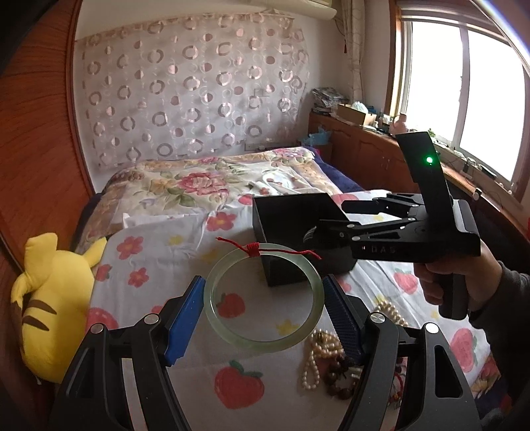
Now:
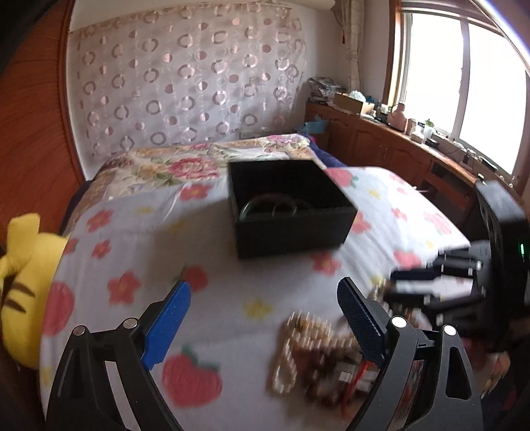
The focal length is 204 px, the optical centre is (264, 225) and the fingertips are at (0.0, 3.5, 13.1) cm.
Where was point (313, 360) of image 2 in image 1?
[331, 365]
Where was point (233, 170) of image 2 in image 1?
[259, 206]
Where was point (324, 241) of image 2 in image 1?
[338, 267]
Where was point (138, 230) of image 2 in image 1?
[172, 259]
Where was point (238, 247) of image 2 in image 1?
[266, 275]
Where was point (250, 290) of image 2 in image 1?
[280, 313]
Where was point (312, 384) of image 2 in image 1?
[331, 383]
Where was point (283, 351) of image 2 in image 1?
[309, 359]
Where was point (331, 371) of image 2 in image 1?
[344, 372]
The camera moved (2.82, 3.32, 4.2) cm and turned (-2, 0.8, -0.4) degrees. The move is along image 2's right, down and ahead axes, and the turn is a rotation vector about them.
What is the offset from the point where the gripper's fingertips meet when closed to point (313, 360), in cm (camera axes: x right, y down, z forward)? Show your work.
In image 1: (331, 365)
Lens distortion: too large to triangulate
Depth by eye ≈ 13.0 cm
Right of the camera ≈ 3.8 cm
Down from the camera ≈ 10.5 cm
From the fingertips = (right, down, depth) - fingertips = (3.8, 10.5, 13.0) - (0.0, 3.5, 13.1) = (3.8, 7.0, -0.1) cm
If I closed now, would that point be between the fingertips? no
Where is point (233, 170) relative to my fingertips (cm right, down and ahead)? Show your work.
In image 1: (259, 206)
Lens distortion: small
Corrected for the turn = (259, 206) rotated by (2, -0.8, 0.4) degrees = (256, 199)
Disparity in y = 199 - 170 = 29 px
Pixels from centre = 199 - 225 = -26 px
Depth = (focal length · move down - pixels from centre · move ahead) / disparity = (204 · 3.32 - (-26) · 4.2) / 29 = (677.28 - (-109.2)) / 29 = 786.48 / 29 = 27.1 cm
Right of the camera ≈ -4.3 cm
Down from the camera ≈ -7.5 cm
From the fingertips = (right, down, depth) - fingertips = (-4.3, -7.5, 27.1) - (0.0, 3.5, 13.1) = (-4.3, -11.0, 14.0) cm
If I closed now, would that point be between the fingertips? no
